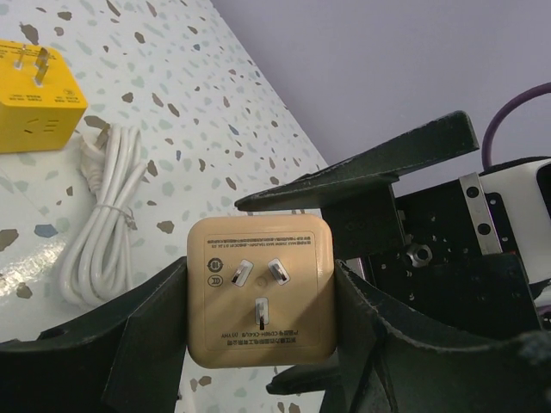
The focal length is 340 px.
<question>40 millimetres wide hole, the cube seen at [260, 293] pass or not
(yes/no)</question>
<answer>no</answer>
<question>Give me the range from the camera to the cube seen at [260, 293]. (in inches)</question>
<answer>4.8</answer>
